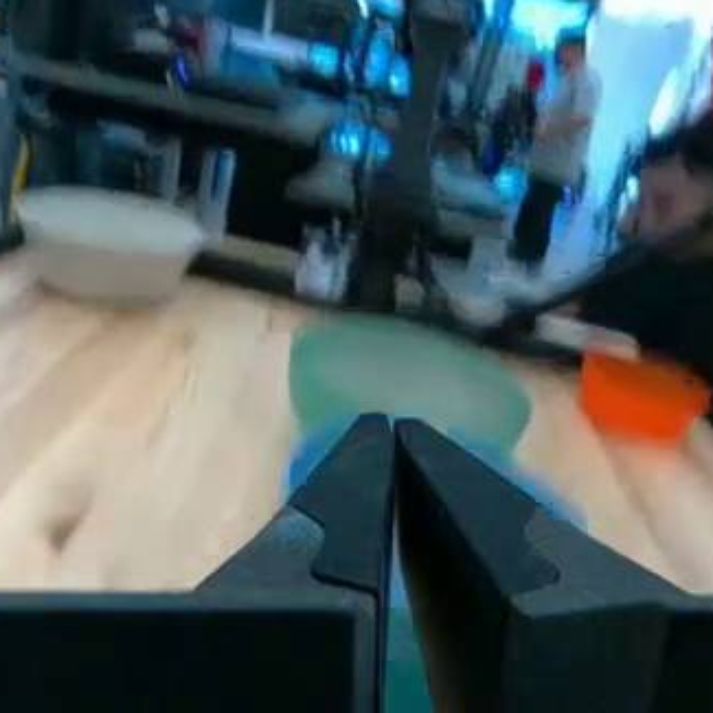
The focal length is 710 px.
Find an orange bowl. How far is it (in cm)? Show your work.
Position in the image: (643, 398)
Edge pixels: (579, 391), (710, 405)
Span in pixels = √((710 − 579)² + (405 − 391)²) = 132 px
Real span ≈ 12.0 cm
Distance = focal length × real span / span in pixels = 710 × 12.0 / 132 = 64.5 cm
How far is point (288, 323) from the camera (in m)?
0.712
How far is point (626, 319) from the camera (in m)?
0.993
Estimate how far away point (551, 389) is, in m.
0.711
